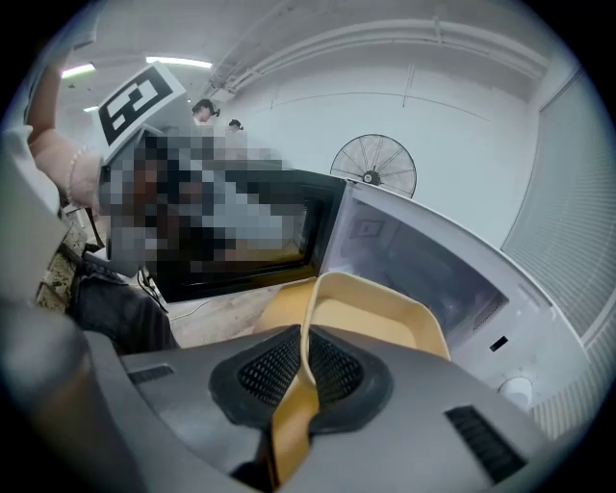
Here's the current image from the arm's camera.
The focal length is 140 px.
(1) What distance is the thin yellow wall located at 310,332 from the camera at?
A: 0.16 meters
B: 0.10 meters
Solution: B
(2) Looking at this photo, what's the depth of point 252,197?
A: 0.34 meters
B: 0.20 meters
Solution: B
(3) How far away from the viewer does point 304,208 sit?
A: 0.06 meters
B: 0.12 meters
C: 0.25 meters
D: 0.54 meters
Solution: C
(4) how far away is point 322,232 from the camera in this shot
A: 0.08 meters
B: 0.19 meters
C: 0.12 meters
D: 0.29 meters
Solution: D
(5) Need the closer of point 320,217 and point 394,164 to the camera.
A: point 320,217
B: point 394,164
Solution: A
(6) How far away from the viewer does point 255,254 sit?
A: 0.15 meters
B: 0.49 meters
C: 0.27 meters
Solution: C
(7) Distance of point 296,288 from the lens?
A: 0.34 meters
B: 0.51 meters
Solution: A
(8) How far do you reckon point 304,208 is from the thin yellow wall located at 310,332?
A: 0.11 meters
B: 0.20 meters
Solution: B
